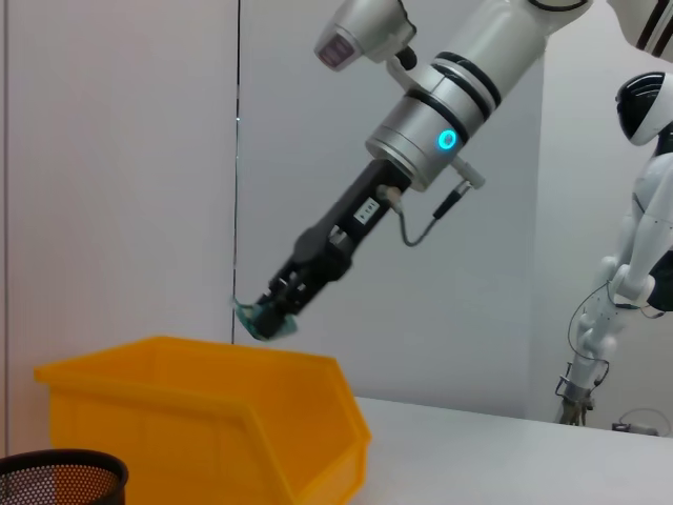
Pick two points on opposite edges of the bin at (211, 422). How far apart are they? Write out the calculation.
Physical size ≈ 23.8 cm
Edge pixels: (48, 420), (364, 420)
Size in pixels = 364 - 48 = 316 px
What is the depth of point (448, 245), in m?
0.832
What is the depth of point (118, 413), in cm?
45.1
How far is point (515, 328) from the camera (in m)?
0.816
